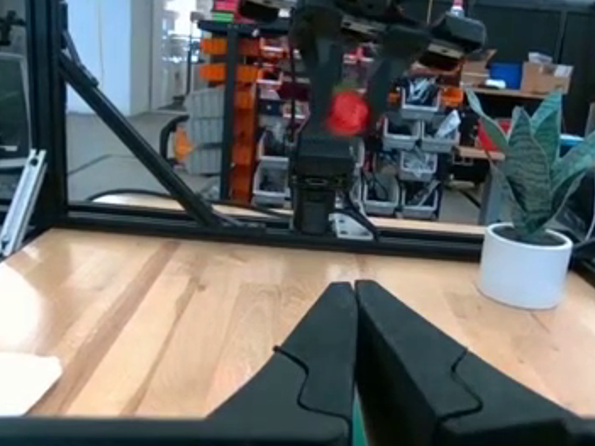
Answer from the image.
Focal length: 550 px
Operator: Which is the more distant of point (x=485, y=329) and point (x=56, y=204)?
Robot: Of point (x=485, y=329) and point (x=56, y=204), the one with the larger depth is point (x=56, y=204).
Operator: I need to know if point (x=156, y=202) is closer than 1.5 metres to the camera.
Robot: yes
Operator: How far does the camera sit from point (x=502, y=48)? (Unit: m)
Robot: The scene depth at point (x=502, y=48) is 4.426 metres.
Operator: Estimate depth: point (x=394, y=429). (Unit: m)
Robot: The estimated depth of point (x=394, y=429) from the camera is 0.075 metres.
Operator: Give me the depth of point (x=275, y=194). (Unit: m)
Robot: From the lens, point (x=275, y=194) is about 2.633 metres away.
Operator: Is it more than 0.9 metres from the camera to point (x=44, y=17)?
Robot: no
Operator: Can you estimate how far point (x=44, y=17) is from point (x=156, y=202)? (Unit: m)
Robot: The straight-line distance between point (x=156, y=202) and point (x=44, y=17) is 0.297 metres.
